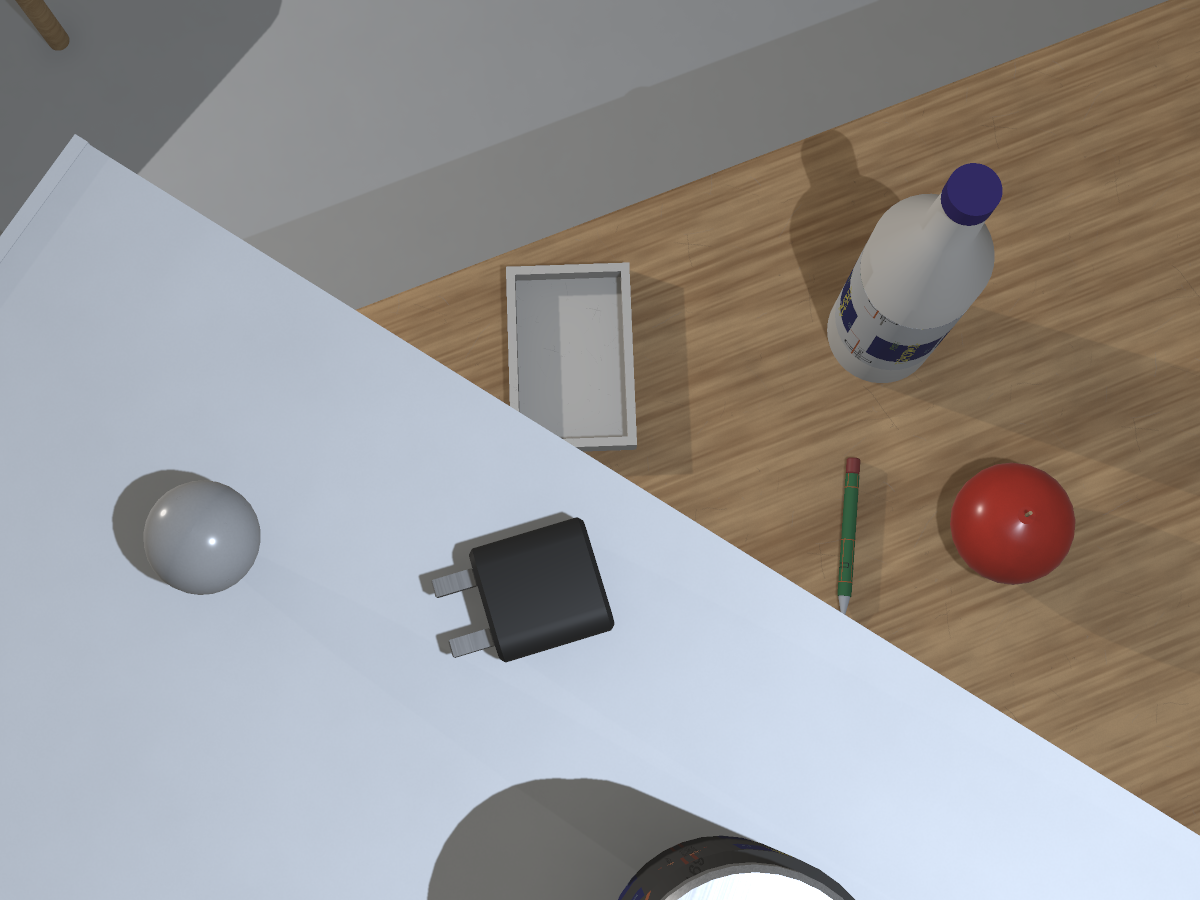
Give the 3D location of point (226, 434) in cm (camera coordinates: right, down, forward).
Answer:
(-13.6, -0.6, 61.5)

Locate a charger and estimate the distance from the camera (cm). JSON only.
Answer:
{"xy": [533, 592], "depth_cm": 58.6}

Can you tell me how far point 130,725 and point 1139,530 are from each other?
2.627 ft

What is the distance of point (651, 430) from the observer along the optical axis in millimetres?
1192

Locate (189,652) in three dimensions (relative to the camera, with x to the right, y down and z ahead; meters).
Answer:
(-0.146, 0.072, 0.600)

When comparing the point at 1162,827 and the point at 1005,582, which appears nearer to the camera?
the point at 1162,827

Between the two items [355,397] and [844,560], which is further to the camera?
[844,560]

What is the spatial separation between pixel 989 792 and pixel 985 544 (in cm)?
53.7

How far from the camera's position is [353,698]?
23.51 inches

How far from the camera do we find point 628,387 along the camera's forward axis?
1179 millimetres

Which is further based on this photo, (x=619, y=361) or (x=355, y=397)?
(x=619, y=361)

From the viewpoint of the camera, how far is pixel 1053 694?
1160 millimetres

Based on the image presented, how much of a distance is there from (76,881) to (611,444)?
63.6 centimetres

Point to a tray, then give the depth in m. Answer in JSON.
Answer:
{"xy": [573, 352], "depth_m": 1.199}

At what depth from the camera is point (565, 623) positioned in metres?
0.58

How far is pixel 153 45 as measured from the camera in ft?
7.20

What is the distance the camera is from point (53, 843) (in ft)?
1.93

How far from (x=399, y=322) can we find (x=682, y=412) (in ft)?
0.70

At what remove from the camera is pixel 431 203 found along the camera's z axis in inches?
84.98
